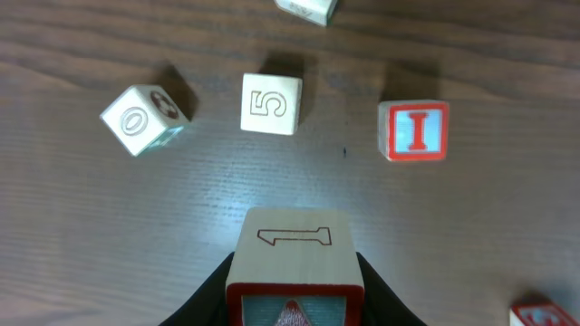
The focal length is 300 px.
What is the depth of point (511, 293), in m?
0.200
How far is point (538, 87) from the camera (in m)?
0.168
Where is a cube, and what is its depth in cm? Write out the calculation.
Position in the image: (413, 121)
Edges: (413, 101), (413, 160)
Span in pixels = 160 − 101 = 59 px
Actual span ≈ 3.1 cm
Depth = focal length × actual span ÷ span in pixels = 300 × 3.1 ÷ 59 = 15.8 cm
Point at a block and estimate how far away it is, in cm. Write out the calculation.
Position in the image: (143, 118)
Edges: (119, 139), (170, 96)
Span in pixels = √((170 − 119)² + (139 − 96)²) = 67 px
Actual span ≈ 4.0 cm
Depth = focal length × actual span ÷ span in pixels = 300 × 4.0 ÷ 67 = 17.9 cm
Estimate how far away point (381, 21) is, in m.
0.169
